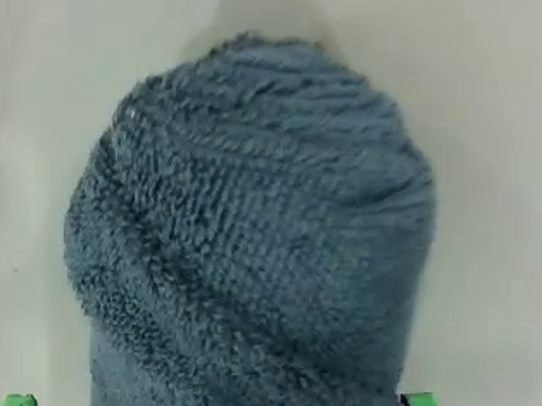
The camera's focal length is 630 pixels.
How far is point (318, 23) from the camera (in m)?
0.15
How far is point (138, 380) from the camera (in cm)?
12.6
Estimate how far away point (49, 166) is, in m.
0.18
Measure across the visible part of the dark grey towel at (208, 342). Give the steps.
Real span ≈ 6.7 cm
Opposite edges: (90, 342), (406, 342)
Apparent span = 406 - 90 = 316 px
